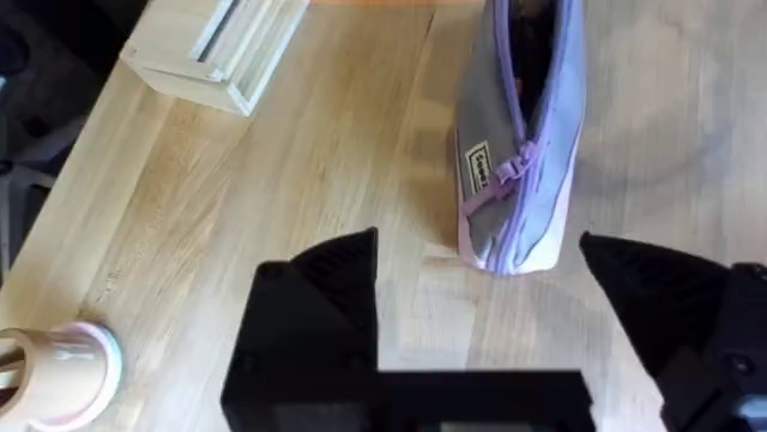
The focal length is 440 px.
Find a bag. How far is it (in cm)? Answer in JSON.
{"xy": [520, 108], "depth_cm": 27.2}
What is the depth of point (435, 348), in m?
0.32
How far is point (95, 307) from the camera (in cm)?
36.7
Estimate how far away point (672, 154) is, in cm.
33.5
